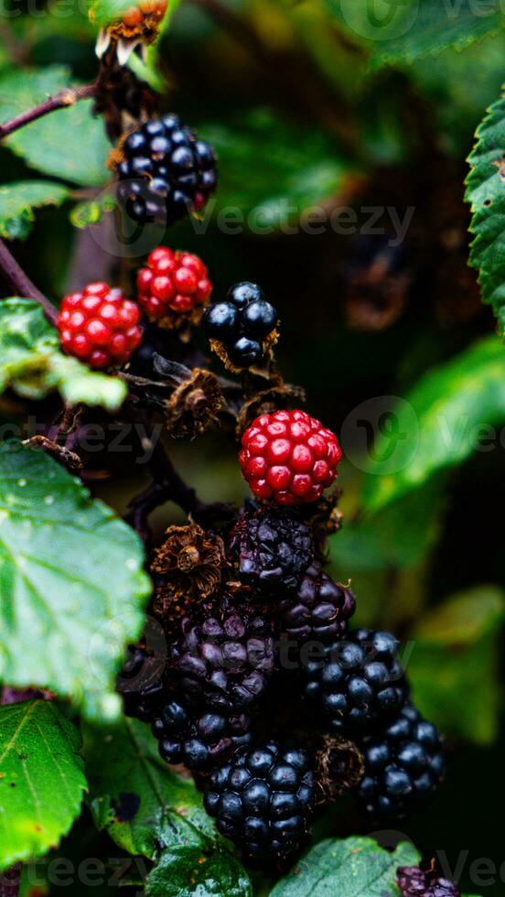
In camera coordinates, the red drupelet cluster at (289,457) has a depth of 216 millimeters.
The dried brown sepal at (186,569) is at a depth of 219 millimeters.
The dark purple blackberry at (400,767) sits 232 millimeters from the camera.
The z-distance from the camera to the cluster of blackberries at (314,689) is 221 millimeters.
